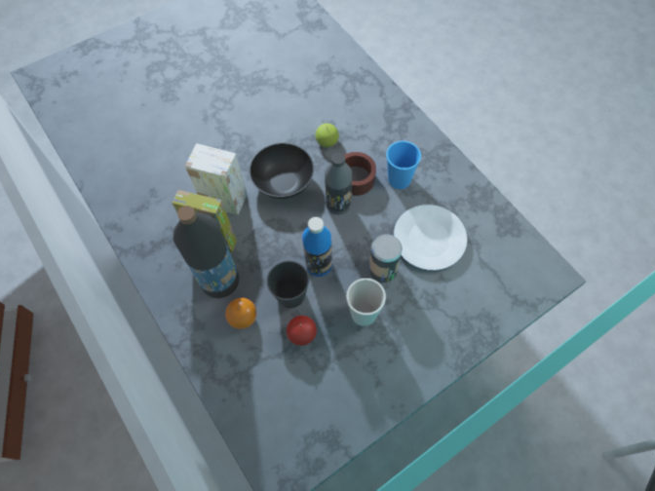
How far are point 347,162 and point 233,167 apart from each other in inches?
11.76

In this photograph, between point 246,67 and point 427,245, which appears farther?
point 246,67

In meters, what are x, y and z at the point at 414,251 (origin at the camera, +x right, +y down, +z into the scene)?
(0.206, 0.015, 1.289)

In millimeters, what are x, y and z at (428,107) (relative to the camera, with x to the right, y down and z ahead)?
(464, -635, 2513)

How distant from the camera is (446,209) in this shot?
1323 millimetres

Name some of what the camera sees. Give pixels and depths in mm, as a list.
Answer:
- box (217, 176): 1208 mm
- plate (431, 237): 1307 mm
- can (385, 258): 1154 mm
- bowl (281, 169): 1400 mm

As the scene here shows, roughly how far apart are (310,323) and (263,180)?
409 mm

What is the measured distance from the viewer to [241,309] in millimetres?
1176

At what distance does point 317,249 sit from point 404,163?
37.4 cm

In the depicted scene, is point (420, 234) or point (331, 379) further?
point (420, 234)

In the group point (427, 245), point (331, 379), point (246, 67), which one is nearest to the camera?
point (331, 379)

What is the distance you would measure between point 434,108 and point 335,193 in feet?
4.707

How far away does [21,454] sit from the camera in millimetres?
1885

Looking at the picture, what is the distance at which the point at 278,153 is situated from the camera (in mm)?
1392

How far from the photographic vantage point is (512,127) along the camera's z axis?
245.6cm

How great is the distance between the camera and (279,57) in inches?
62.02

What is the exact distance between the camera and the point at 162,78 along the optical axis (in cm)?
154.7

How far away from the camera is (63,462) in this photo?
1871 mm
